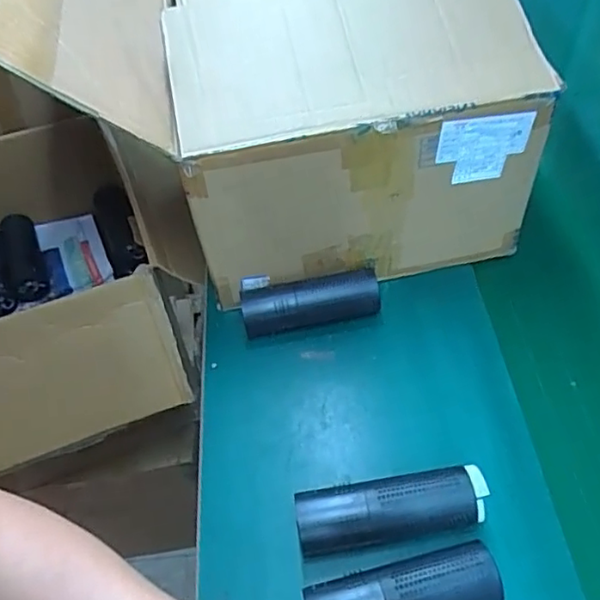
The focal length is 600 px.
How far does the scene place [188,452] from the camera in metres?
1.020

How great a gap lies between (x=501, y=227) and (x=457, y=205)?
0.080 m

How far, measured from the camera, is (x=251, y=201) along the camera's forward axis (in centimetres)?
64.4

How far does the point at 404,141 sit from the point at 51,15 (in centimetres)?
35.8

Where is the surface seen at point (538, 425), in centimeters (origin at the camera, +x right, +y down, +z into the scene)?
(25.7, 13.5, 65.1)

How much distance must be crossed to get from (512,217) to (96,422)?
57.1cm

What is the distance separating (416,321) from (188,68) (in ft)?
1.337

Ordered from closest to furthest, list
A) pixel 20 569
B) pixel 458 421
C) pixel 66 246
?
pixel 20 569, pixel 458 421, pixel 66 246

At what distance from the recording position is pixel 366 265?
2.398 ft

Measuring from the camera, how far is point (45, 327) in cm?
73.7

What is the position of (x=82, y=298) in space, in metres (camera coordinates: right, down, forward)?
(-0.267, -0.002, 0.740)

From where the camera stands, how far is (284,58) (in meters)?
0.771

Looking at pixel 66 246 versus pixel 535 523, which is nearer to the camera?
pixel 535 523

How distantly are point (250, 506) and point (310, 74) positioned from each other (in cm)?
53.8

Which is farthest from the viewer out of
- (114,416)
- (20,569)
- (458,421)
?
(114,416)

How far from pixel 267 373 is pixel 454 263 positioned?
27.4 centimetres

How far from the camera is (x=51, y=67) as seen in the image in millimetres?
527

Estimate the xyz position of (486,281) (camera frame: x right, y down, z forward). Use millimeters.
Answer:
(232, -23, 753)

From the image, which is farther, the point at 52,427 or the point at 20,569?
the point at 52,427

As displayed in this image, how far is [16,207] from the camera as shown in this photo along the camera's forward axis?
1031mm

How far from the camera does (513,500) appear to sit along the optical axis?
0.578 m

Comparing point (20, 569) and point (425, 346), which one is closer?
point (20, 569)

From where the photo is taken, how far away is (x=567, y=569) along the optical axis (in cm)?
53.8
